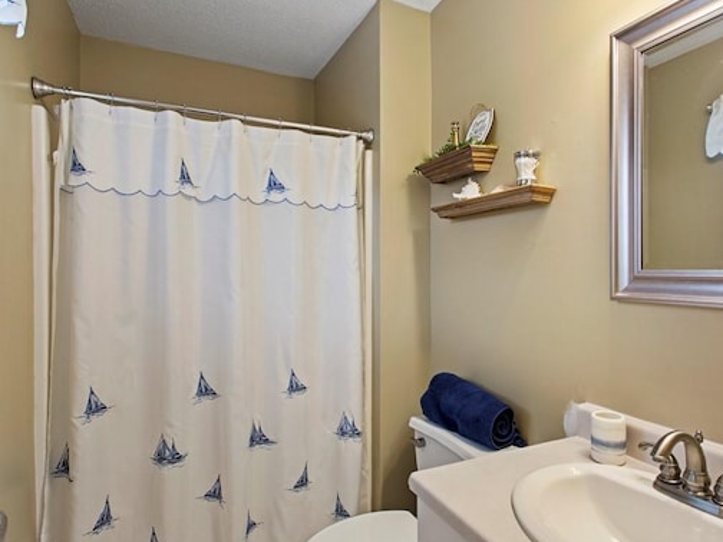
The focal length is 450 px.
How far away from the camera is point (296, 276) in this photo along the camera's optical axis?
1751mm

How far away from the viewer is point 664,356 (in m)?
0.96

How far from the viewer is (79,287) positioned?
4.91ft

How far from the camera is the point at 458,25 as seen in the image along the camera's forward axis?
1.66 m

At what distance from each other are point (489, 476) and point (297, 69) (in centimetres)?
221

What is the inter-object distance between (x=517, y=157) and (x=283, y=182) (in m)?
0.87

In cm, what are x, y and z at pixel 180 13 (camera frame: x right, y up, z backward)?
(-75, 107, -194)

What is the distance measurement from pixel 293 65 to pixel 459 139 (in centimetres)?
120

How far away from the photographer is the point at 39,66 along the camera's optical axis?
57.1 inches

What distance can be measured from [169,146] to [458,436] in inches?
53.2

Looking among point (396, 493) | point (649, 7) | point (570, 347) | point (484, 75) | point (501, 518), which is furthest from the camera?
point (396, 493)

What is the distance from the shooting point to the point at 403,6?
1.80 metres

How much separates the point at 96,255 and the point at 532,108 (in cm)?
144

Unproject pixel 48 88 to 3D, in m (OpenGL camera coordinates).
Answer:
(-0.94, 0.55, -1.43)

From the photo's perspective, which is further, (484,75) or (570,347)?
(484,75)

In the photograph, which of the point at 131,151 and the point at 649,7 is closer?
the point at 649,7

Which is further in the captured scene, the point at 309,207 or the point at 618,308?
the point at 309,207

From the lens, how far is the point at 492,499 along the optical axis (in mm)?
845

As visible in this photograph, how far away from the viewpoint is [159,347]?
1.59 meters

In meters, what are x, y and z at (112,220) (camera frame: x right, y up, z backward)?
(-0.81, 0.17, -1.54)

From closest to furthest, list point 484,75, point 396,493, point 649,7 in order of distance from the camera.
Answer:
point 649,7 < point 484,75 < point 396,493

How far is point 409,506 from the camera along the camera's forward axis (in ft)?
6.12

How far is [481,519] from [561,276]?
0.69 metres
